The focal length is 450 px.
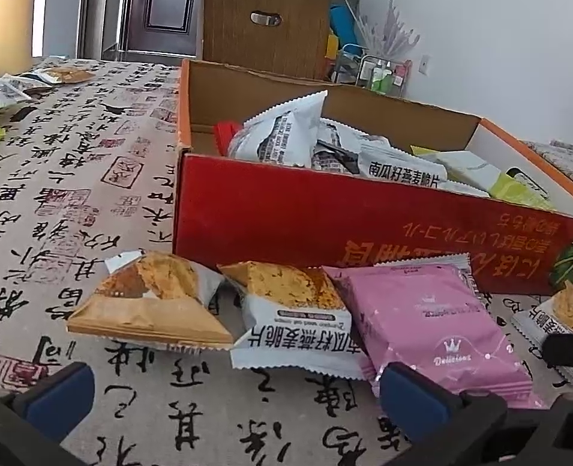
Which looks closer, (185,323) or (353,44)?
(185,323)

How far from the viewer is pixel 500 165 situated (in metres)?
0.426

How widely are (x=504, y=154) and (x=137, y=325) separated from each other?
405mm

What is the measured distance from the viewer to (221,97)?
40.1 centimetres

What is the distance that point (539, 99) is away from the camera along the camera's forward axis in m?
1.194

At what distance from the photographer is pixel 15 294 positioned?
0.187 metres

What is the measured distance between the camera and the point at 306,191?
21.0 cm

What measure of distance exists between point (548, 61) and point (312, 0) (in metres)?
0.745

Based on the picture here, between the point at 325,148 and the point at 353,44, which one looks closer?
the point at 325,148

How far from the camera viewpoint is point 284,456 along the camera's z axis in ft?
0.506

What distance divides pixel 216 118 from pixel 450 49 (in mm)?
1657

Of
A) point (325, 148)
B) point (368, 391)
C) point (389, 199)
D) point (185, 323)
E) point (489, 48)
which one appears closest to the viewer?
point (185, 323)

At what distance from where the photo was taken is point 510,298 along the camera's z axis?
0.946 feet

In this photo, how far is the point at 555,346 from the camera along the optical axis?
215 millimetres

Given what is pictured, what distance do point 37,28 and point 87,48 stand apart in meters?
1.151

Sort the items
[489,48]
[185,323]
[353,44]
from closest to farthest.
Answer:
[185,323], [489,48], [353,44]

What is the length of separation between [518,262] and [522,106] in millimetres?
1251

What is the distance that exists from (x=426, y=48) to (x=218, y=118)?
1.833 m

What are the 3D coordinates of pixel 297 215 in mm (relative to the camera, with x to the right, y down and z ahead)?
(5, -9, 217)

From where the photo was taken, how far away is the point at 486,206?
23.5 cm

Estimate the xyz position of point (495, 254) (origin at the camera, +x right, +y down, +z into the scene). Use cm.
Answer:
(13.2, 1.2, 26.1)

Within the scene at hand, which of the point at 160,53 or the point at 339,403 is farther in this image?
the point at 160,53

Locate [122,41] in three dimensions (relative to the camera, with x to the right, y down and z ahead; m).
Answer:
(-1.666, -2.035, 4.171)
